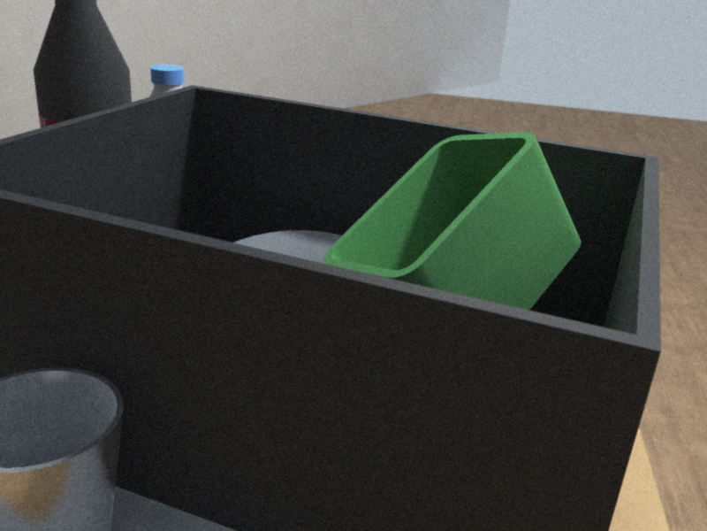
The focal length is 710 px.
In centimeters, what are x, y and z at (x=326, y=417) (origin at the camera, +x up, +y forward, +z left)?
(-7.3, 34.0, 1.3)

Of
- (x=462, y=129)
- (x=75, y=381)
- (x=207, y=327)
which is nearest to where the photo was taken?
(x=207, y=327)

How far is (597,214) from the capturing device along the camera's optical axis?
54.7 cm

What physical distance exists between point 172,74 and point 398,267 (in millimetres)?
311

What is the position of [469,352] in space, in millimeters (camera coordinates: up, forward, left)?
(-37, 298, -49)

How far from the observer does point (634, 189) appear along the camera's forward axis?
1.738 ft

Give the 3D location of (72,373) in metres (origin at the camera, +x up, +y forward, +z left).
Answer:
(-0.057, 0.380, 0.150)

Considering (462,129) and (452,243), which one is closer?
(452,243)

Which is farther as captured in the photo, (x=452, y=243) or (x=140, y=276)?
(x=452, y=243)

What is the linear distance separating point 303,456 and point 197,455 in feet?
0.217

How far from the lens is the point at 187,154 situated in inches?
25.44

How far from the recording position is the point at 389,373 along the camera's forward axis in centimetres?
31.7

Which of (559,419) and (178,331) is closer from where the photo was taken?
(559,419)

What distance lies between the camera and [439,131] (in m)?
0.568

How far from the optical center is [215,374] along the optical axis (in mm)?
356

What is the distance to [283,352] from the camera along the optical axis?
0.335 metres

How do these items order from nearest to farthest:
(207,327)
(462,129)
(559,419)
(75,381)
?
(559,419)
(207,327)
(75,381)
(462,129)

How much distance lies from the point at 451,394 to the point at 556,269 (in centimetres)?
18.0

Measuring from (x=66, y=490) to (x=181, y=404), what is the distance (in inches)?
2.73

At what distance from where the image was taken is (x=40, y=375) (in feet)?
1.242

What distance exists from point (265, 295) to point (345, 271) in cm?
4.1

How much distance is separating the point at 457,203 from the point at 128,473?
0.283 m

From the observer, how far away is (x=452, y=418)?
12.35 inches
